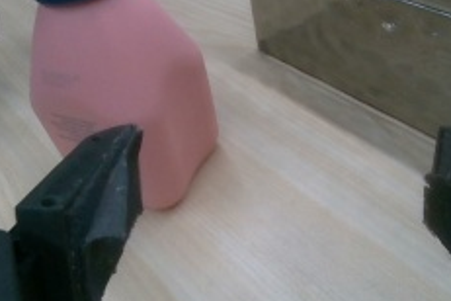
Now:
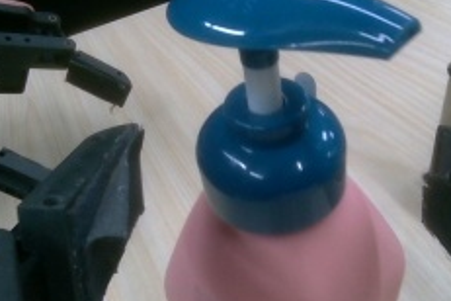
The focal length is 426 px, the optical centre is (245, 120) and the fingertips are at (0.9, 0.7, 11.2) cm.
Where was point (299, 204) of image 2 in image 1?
out of view
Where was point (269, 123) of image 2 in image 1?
out of view
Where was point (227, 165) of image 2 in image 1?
out of view
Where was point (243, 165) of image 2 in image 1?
out of view
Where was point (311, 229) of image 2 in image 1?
[104, 2]
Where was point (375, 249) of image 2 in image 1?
[163, 29]
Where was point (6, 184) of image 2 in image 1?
out of view
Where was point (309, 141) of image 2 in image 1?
out of view
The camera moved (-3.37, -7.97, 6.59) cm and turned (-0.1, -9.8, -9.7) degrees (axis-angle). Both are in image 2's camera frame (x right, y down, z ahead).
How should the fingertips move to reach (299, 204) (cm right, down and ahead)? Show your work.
Match in image 1: out of view, so can't triangulate
Depth by eye: about 9.8 cm
Right of the camera = (x - centre x) * depth / focal length = (299 - 245) * 9.8 / 426 = 1.2 cm
Down from the camera = (y - centre y) * depth / focal length = (204 - 120) * 9.8 / 426 = 1.9 cm
Offset = (right, down, depth) - fingertips = (1.2, 1.9, 9.8) - (0.9, 0.7, 11.2) = (0.3, 1.2, -1.4) cm
Is that point where the fingertips would close? yes
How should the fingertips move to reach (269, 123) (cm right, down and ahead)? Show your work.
Match in image 1: out of view, so can't triangulate
Depth by eye: about 9.3 cm
Right of the camera = (x - centre x) * depth / focal length = (269 - 245) * 9.3 / 426 = 0.5 cm
Down from the camera = (y - centre y) * depth / focal length = (123 - 120) * 9.3 / 426 = 0.1 cm
Offset = (right, down, depth) - fingertips = (0.5, 0.1, 9.3) - (0.9, 0.7, 11.2) = (-0.4, -0.6, -1.9) cm
Is that point where the fingertips would close? maybe
